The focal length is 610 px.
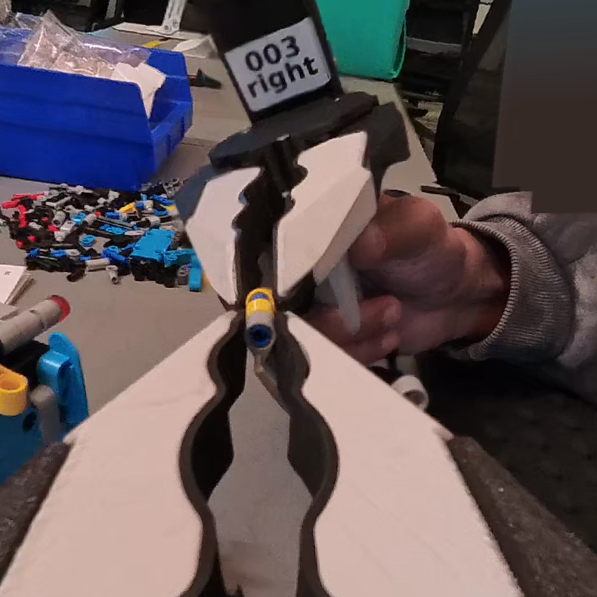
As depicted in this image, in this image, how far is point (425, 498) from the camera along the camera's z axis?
0.082 m

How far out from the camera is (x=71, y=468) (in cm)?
8.5

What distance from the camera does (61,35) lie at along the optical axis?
634 millimetres

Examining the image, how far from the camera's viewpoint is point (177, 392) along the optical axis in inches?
4.06

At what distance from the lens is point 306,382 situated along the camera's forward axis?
0.356 feet

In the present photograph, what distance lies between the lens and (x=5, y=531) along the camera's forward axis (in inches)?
2.89

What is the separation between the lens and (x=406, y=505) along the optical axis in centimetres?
8.1
